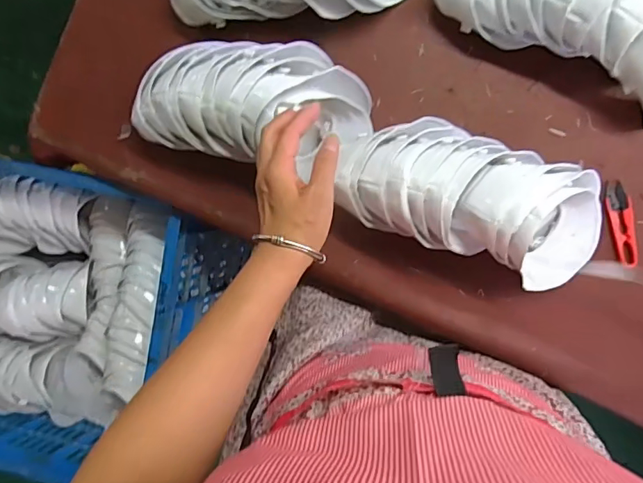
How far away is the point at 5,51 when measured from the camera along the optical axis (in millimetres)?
1493

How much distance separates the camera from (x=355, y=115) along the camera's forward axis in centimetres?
58.5

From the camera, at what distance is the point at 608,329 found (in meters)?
0.588

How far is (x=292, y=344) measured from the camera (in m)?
0.579

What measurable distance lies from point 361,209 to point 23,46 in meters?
1.463

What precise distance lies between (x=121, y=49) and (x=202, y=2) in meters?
0.148

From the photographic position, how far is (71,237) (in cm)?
88.8

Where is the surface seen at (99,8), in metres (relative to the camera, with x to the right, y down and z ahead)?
(-0.300, -0.316, 0.650)

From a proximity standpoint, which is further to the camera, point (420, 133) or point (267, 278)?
point (420, 133)

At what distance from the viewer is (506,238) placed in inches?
19.35

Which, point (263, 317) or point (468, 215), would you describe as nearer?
point (263, 317)

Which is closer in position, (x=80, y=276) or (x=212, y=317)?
(x=212, y=317)

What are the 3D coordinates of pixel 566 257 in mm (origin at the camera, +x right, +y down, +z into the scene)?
(286, 17, 564)

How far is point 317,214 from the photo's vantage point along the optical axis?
429 millimetres

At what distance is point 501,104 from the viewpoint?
1.953ft

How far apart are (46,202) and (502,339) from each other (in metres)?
0.769

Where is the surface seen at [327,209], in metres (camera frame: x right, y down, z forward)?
(0.006, -0.030, 0.434)

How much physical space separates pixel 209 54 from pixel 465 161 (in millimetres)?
319

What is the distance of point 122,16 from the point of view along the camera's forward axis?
0.651m

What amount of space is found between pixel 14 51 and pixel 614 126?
165.6 cm

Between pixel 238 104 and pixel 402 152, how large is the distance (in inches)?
7.32

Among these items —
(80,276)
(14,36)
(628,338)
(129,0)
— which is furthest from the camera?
(14,36)

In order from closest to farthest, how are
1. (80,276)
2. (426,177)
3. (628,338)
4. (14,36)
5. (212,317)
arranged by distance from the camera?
(212,317) < (426,177) < (628,338) < (80,276) < (14,36)
